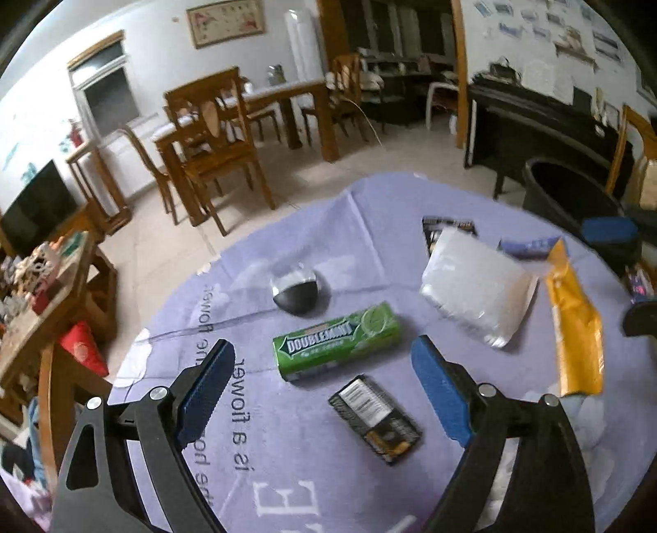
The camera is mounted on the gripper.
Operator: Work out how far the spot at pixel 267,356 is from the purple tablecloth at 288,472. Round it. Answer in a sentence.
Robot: The purple tablecloth at 288,472 lies at a distance from the spot at pixel 267,356 of about 0.09 m.
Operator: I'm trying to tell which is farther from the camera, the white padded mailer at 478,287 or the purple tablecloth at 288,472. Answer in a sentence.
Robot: Between the white padded mailer at 478,287 and the purple tablecloth at 288,472, the object deeper in the scene is the white padded mailer.
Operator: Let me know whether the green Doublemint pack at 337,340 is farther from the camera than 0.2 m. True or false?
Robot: false
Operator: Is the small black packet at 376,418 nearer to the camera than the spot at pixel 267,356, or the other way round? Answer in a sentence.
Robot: In the depth comparison of the spot at pixel 267,356 and the small black packet at 376,418, the closer one is the small black packet at 376,418.
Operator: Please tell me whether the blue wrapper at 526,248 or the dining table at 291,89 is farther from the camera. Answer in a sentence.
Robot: Given the blue wrapper at 526,248 and the dining table at 291,89, the farther one from the lens is the dining table.
